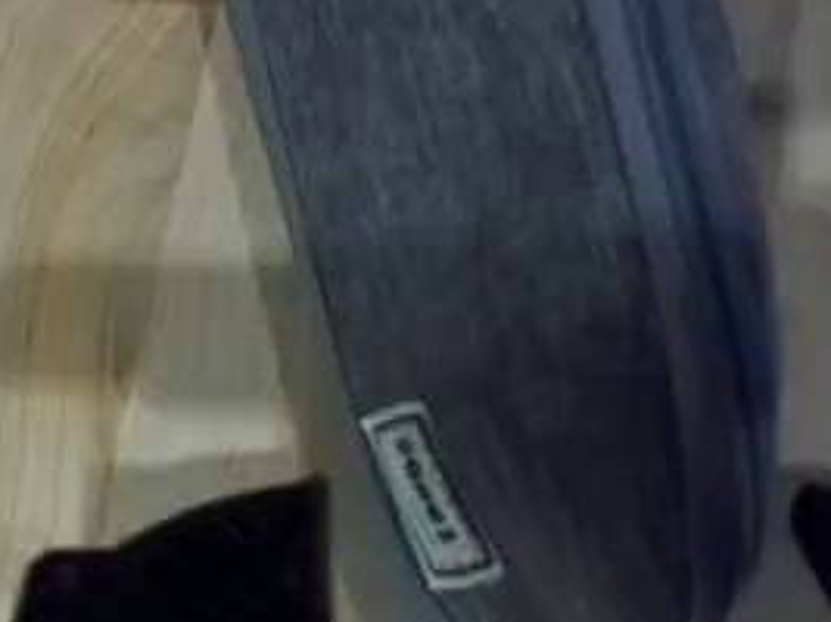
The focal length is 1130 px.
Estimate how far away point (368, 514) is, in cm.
26.1
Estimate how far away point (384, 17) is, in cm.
20.9
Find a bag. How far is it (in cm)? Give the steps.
Pixel: (490, 253)
Edge pixels: (323, 306), (756, 192)
Size in the image = √((756 - 323)² + (306 - 192)²) = 448 px
Actual size ≈ 8.3 cm
Distance = focal length × actual size / size in the image = 1130 × 8.3 / 448 = 20.9 cm
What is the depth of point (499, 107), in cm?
19.3
